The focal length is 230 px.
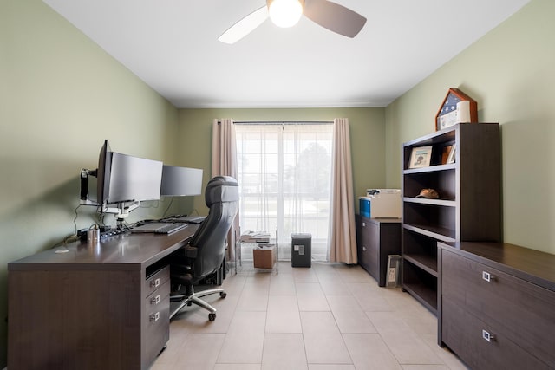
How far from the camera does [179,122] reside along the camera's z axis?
148 inches

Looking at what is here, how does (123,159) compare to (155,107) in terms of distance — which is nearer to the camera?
(123,159)

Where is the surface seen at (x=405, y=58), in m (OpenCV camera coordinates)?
(1.29, -1.28, 2.35)

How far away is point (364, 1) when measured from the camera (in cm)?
162

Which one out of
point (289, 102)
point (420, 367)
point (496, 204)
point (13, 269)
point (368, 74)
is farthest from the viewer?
point (289, 102)

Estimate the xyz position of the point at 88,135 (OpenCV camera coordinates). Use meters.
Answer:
(-1.64, -0.43, 2.02)

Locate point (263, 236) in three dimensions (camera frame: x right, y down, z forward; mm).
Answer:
(-200, 726, 3250)

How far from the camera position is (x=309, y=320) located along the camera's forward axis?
2.12 meters

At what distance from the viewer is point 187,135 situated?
12.3ft

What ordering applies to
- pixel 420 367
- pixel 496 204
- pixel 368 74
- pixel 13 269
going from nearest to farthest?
pixel 13 269 → pixel 420 367 → pixel 496 204 → pixel 368 74

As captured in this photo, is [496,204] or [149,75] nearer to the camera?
[496,204]

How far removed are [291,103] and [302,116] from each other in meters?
0.27

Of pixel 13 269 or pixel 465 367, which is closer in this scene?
pixel 13 269

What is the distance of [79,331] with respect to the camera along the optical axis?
1.28 meters

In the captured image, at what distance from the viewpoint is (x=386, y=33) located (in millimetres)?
1958

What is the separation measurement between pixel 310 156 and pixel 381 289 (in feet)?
6.74

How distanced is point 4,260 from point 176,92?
250 cm

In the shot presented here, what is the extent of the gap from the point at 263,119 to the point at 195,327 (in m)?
2.89

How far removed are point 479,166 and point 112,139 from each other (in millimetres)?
3276

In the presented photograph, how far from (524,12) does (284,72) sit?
6.37ft

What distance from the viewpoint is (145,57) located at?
2.34 meters

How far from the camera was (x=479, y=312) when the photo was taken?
142 centimetres

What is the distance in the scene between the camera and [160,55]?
229 centimetres
